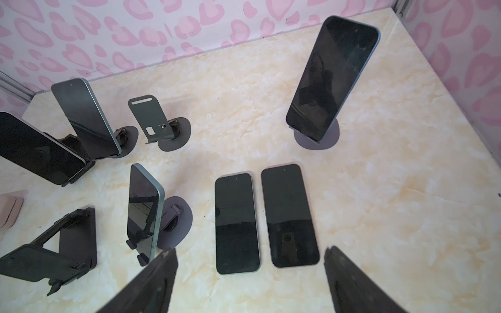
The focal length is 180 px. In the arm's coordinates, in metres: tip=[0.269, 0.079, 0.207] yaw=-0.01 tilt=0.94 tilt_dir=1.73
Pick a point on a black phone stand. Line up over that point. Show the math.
Black phone stand: at (81, 254)
Spot straight below the gripper: (274, 251)
Offset right in the image ≈ -0.358 m
Offset up in the image ≈ -0.006 m
Image right, in the arm's axes = (cos(yaw), sin(yaw)) = (cos(-0.01), sin(-0.01)) = (1.000, -0.010)
Image up, in the arm's axes = (-sin(yaw), cos(yaw)) = (0.010, 1.000)
Move = offset right * image right + offset up * image up = -0.358 * (1.000, -0.010) + (-0.006) * (0.010, 1.000) = (-0.358, -0.002) m
Target = tip + move = (0.269, 0.079) + (-0.358, -0.002) = (-0.089, 0.077) m
Length of the move = sqrt((-0.358)^2 + (-0.002)^2) = 0.358 m
Lined up before moving (within 0.02 m)? 0.358 >= 0.02, so no
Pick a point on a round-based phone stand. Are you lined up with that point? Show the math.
Round-based phone stand: at (306, 145)
Spot straight below the gripper: (274, 251)
Offset right in the image ≈ 0.071 m
Offset up in the image ≈ 0.167 m
Image right, in the arm's axes = (cos(yaw), sin(yaw)) = (cos(-0.01), sin(-0.01)) = (1.000, -0.010)
Image up, in the arm's axes = (-sin(yaw), cos(yaw)) = (0.010, 1.000)
Move = offset right * image right + offset up * image up = 0.071 * (1.000, -0.010) + 0.167 * (0.010, 1.000) = (0.073, 0.166) m
Target = tip + move = (0.269, 0.079) + (0.073, 0.166) = (0.342, 0.245) m
Length of the move = sqrt(0.073^2 + 0.166^2) = 0.181 m
Lined up (within 0.02 m)? 0.181 >= 0.02, so no
